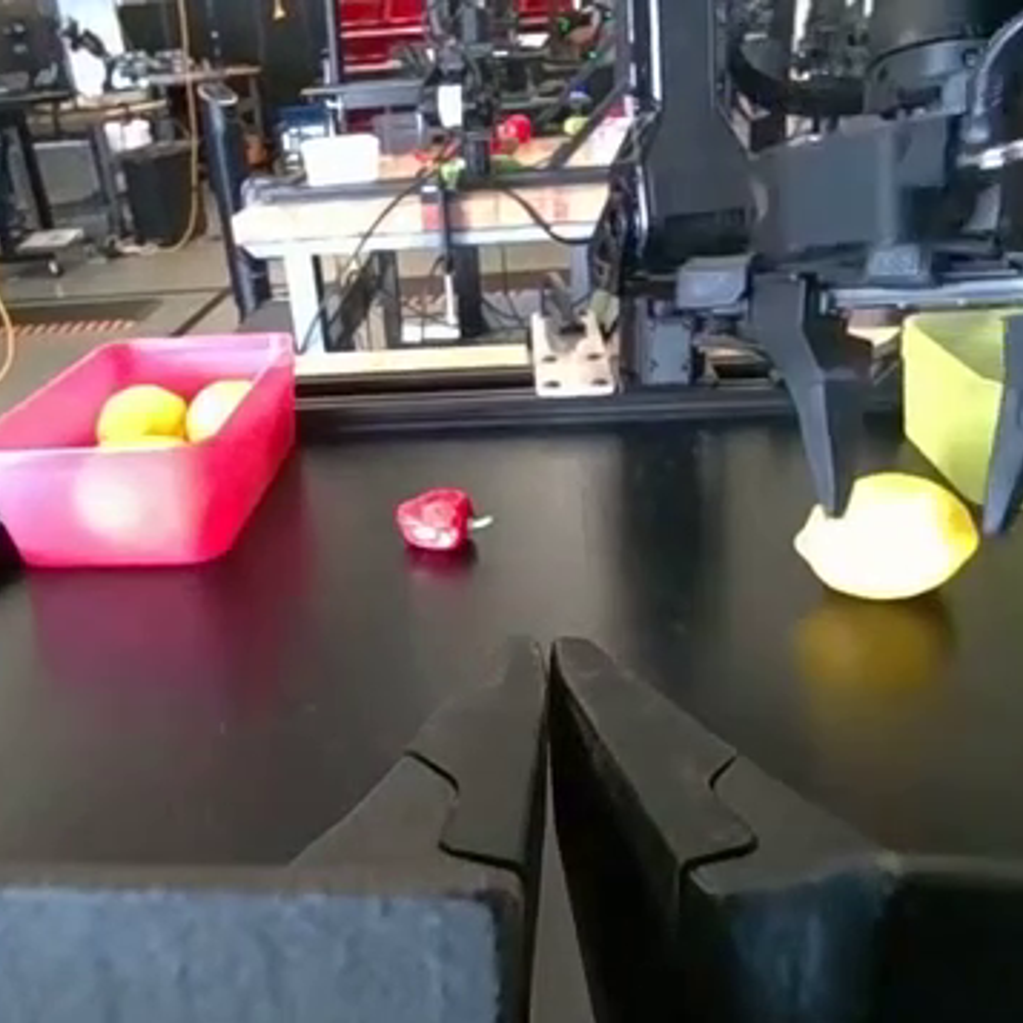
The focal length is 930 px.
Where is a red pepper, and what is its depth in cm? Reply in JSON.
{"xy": [439, 520], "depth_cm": 45.3}
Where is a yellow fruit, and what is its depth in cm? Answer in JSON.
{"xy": [892, 548], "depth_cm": 37.5}
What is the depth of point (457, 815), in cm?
6.4
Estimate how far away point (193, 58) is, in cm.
488.5
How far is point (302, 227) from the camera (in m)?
1.575
